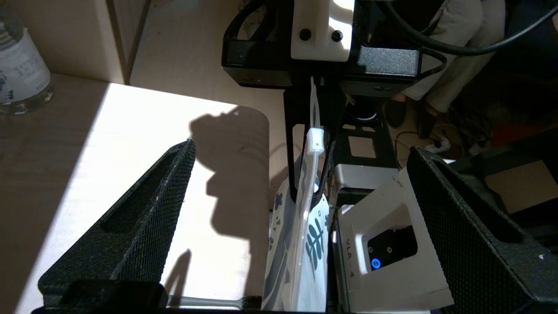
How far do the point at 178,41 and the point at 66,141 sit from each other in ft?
4.615

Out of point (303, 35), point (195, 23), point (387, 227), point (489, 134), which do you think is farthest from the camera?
point (489, 134)

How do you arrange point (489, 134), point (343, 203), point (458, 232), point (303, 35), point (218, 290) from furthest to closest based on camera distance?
point (489, 134)
point (343, 203)
point (218, 290)
point (303, 35)
point (458, 232)

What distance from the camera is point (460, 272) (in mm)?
84

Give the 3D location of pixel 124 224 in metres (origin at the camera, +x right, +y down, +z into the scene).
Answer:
(-0.044, 0.018, 0.080)

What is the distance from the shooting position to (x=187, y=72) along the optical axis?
1.431 meters

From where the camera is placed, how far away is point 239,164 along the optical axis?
0.340 m

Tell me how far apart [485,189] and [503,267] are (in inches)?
10.45

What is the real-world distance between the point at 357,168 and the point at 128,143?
407 mm

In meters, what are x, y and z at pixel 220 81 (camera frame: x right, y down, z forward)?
(-0.304, -0.416, 1.465)

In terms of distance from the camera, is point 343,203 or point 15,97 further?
point 343,203

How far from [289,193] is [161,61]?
1.463 m

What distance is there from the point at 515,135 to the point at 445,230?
7.054 feet

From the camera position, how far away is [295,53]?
0.478 ft

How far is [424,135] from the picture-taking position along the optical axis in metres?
1.677

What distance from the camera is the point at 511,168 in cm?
26.9

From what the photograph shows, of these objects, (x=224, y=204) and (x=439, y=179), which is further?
(x=224, y=204)

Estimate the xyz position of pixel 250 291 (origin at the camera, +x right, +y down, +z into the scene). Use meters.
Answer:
(-0.027, 0.125, 0.273)

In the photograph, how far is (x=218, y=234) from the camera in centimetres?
29.1

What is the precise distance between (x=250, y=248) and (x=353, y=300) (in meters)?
0.242

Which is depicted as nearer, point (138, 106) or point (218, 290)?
point (218, 290)

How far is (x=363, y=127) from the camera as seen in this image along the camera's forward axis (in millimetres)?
631

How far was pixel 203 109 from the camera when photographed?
0.364 metres
